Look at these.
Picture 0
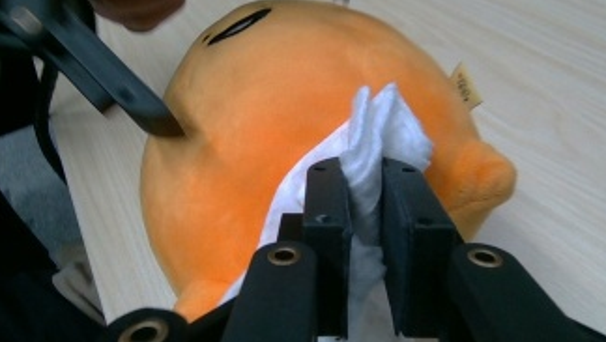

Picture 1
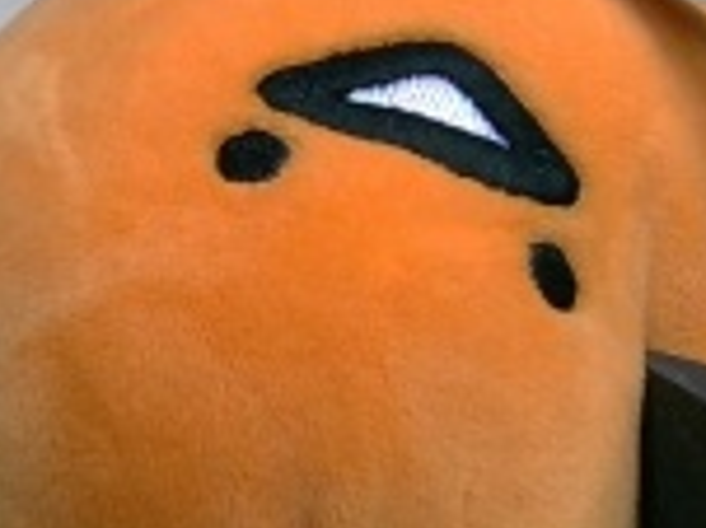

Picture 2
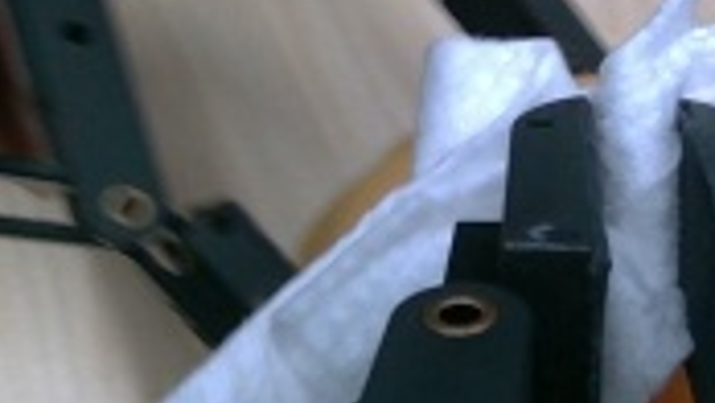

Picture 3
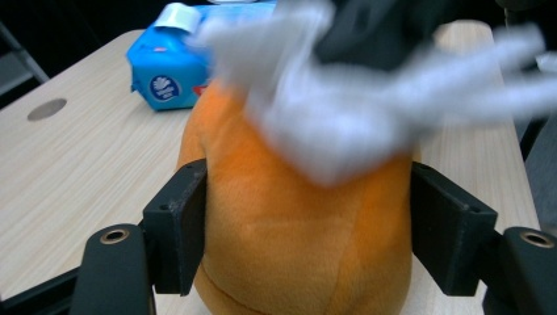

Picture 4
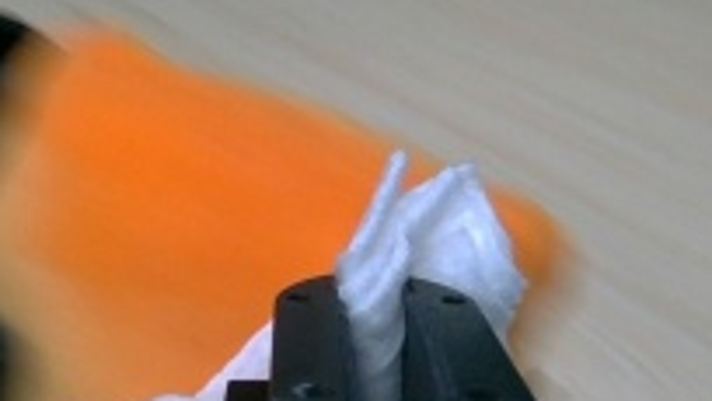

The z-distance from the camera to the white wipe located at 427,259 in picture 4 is 5 inches.
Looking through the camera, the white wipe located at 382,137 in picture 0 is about 4 inches away.
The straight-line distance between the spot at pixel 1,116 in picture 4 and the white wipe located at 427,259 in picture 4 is 6 inches.
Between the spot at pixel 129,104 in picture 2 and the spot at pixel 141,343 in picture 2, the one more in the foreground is the spot at pixel 129,104 in picture 2.
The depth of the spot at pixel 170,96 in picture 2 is 10 inches.
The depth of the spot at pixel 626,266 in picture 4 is 11 inches.
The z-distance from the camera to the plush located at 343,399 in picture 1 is 3 inches.
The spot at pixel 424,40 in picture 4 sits 17 inches from the camera.
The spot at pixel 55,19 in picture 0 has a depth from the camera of 4 inches.
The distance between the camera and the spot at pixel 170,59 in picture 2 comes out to 10 inches.
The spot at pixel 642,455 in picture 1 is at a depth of 3 inches.
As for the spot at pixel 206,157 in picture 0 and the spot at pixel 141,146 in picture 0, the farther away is the spot at pixel 141,146 in picture 0.
